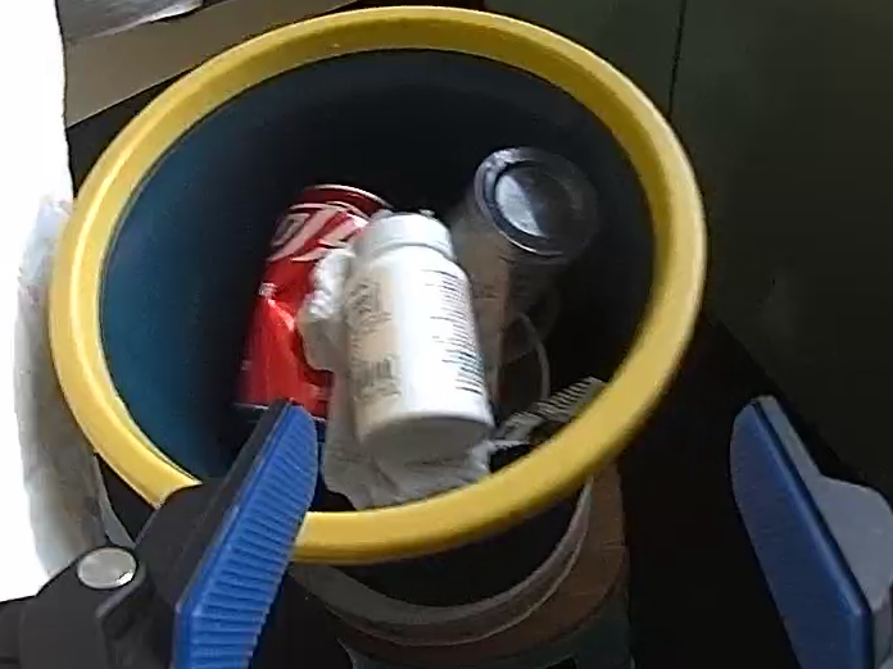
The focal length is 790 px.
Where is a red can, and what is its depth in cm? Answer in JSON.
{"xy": [326, 218], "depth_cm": 31.8}
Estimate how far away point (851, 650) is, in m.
0.066
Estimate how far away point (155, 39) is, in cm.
131.1
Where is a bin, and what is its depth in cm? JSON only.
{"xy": [390, 103], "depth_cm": 33.1}
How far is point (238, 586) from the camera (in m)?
0.082
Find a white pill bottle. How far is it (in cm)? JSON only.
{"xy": [412, 340], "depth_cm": 24.3}
